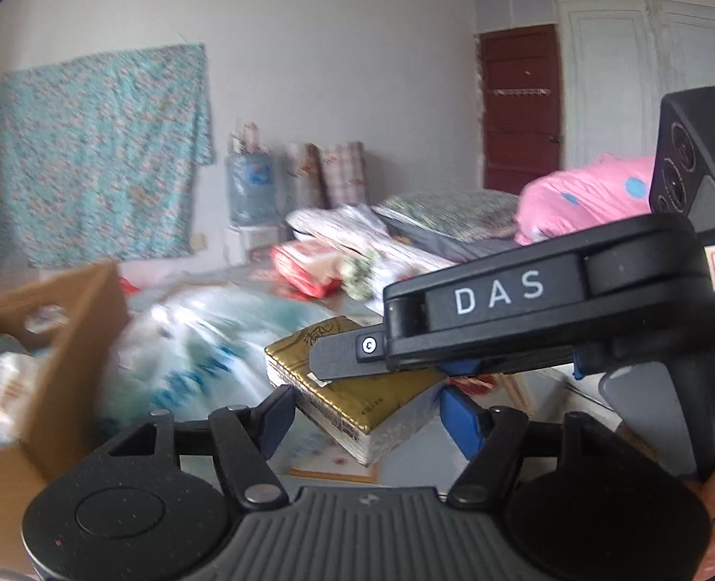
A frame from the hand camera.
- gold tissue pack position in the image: <364, 397>
